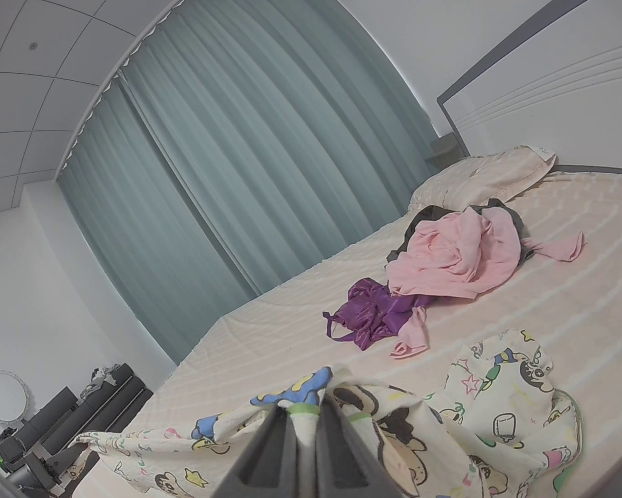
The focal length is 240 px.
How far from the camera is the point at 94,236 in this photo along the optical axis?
6.694 ft

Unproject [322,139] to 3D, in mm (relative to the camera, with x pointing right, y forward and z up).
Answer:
(81, 1521, 730)

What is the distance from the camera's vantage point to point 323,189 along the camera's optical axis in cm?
160.2

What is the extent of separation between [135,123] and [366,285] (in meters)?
2.324

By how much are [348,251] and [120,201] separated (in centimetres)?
217.5

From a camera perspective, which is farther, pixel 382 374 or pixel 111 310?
pixel 111 310

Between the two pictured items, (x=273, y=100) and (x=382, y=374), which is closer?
(x=382, y=374)

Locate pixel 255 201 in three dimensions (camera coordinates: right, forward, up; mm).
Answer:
(-405, 1693, 348)

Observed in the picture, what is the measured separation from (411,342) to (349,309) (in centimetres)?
17.3

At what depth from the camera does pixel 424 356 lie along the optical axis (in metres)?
0.357

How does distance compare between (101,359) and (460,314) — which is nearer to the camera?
(460,314)

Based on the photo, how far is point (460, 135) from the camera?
1098 millimetres

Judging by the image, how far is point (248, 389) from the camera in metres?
0.557

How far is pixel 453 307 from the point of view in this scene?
0.419 m

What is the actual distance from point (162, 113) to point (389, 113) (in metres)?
1.746

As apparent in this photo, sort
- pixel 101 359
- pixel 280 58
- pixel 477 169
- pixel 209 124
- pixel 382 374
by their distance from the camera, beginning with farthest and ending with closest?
1. pixel 101 359
2. pixel 209 124
3. pixel 280 58
4. pixel 477 169
5. pixel 382 374

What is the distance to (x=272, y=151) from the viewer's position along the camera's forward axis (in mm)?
1585

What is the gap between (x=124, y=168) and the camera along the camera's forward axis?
1.774 metres

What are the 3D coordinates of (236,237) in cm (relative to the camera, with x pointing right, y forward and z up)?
(-57.3, 178.4, 9.6)

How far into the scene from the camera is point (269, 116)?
152.4cm

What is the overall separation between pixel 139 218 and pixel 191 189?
676mm

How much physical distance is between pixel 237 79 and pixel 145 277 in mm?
1965

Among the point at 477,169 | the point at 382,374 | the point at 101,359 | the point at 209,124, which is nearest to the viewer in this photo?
the point at 382,374
